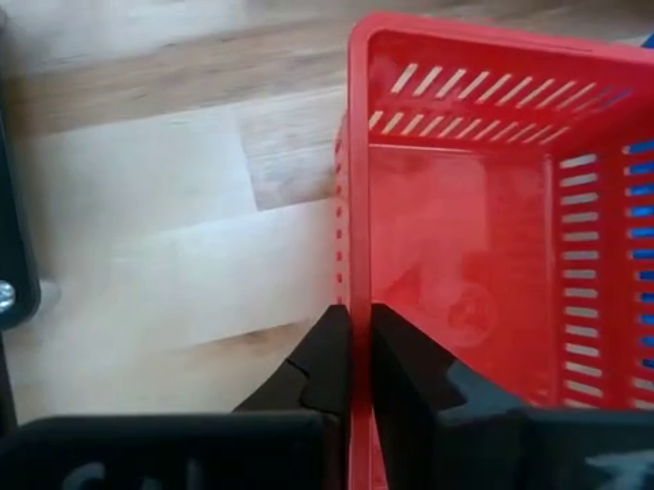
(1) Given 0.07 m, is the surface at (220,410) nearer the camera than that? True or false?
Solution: False
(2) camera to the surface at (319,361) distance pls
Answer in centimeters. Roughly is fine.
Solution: 7 cm or so.
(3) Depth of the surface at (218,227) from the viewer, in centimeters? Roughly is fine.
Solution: That's 17 cm.
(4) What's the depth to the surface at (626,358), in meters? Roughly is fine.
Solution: Approximately 0.15 m.
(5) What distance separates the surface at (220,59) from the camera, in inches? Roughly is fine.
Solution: 7 in or so.
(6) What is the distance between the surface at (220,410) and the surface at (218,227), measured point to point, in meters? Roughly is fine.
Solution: That's roughly 0.07 m.
